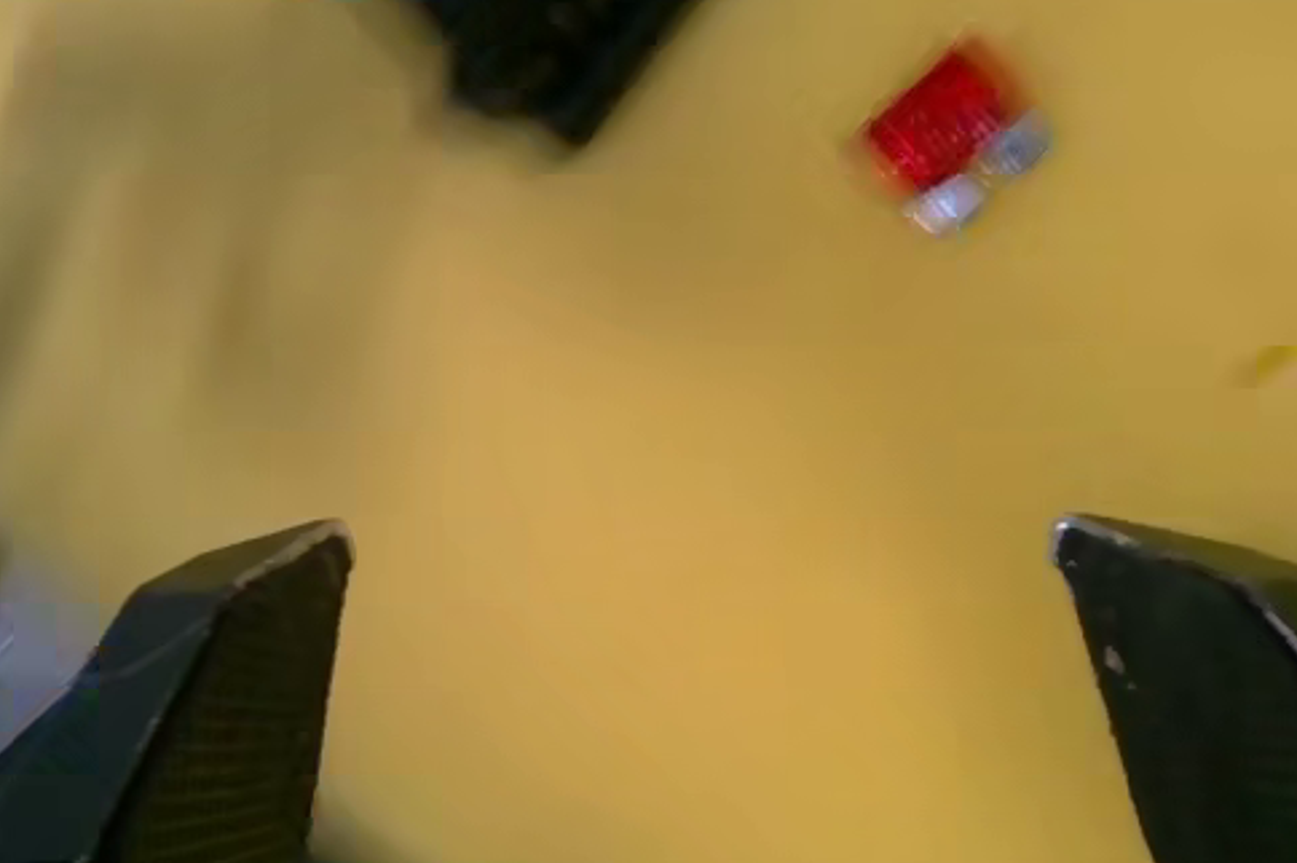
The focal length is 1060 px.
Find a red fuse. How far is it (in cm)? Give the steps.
Position in the image: (963, 132)
Opposite edges: (912, 89), (993, 186)
Span in pixels = √((993 − 912)² + (186 − 89)²) = 126 px
Actual span ≈ 1.6 cm
Depth = focal length × actual span ÷ span in pixels = 1060 × 1.6 ÷ 126 = 13.5 cm
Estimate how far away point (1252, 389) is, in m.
0.104
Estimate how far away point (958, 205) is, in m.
0.124
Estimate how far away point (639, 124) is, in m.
0.158
